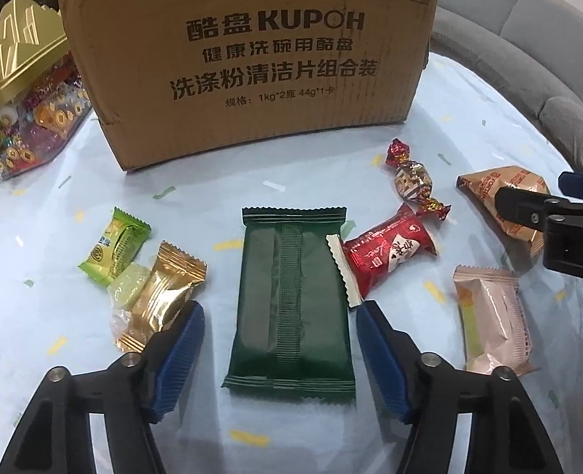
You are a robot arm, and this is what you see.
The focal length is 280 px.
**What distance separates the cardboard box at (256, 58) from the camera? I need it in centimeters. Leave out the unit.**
13.4

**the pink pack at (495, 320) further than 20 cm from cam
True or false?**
False.

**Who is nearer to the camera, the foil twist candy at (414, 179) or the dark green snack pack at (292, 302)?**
dark green snack pack

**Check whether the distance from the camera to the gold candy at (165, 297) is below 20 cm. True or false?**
True.

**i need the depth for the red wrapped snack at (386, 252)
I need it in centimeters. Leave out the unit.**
12.2

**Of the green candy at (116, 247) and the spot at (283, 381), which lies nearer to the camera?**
spot at (283, 381)

